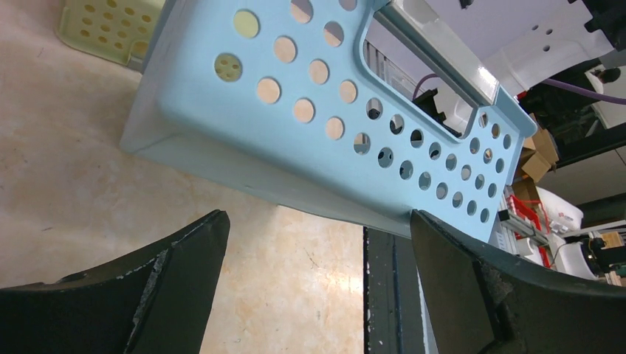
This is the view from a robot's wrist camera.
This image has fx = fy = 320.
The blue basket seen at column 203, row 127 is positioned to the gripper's left.
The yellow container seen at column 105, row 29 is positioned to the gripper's left.
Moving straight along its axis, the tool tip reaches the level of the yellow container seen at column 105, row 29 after 232mm.
